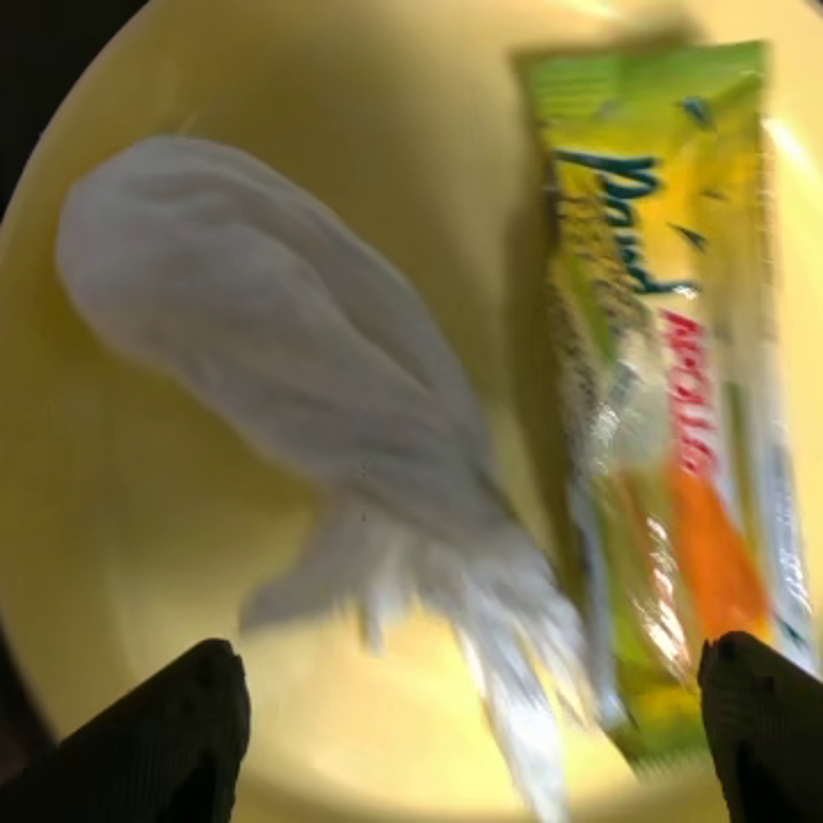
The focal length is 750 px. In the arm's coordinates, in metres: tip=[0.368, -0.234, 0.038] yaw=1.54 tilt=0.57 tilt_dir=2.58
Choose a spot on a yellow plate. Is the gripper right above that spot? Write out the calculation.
Yellow plate: pixel (138, 522)
Spot straight below the gripper: (396, 607)
Error right in the image: about -0.043 m
Error up in the image: about 0.016 m
Image right, in the arm's axes = (cos(yaw), sin(yaw)) = (cos(1.54), sin(1.54)) = (0.031, 1.000)
Image up, in the arm's axes = (-sin(yaw), cos(yaw)) = (-1.000, 0.031)
Move = error right * image right + error up * image up = -0.043 * (0.031, 1.000) + 0.016 * (-1.000, 0.031) = (-0.017, -0.043) m
Goal = tip + move = (0.368, -0.234) + (-0.017, -0.043) = (0.351, -0.277) m
Distance to move = sqrt((-0.017)^2 + (-0.043)^2) = 0.046 m
Lined up (within 0.02 m)? 0.046 >= 0.02, so no
